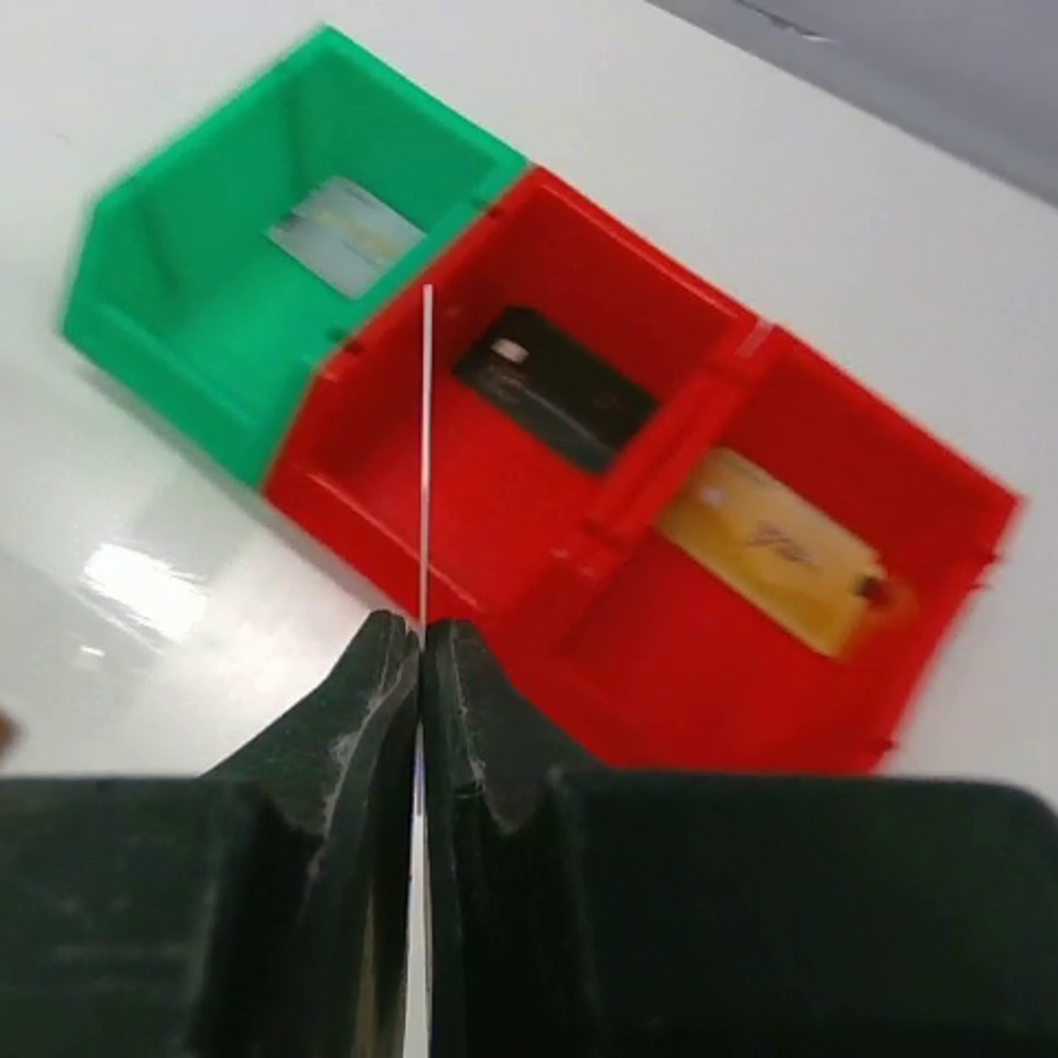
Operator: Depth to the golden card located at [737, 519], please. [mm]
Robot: The depth is 398 millimetres.
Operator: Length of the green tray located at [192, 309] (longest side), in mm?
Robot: Around 181 millimetres long.
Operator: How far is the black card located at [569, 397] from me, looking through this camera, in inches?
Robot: 16.2 inches or so.
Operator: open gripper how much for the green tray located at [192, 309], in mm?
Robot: Around 111 millimetres across.
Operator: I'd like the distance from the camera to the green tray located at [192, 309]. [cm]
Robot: I'd estimate 41.2 centimetres.
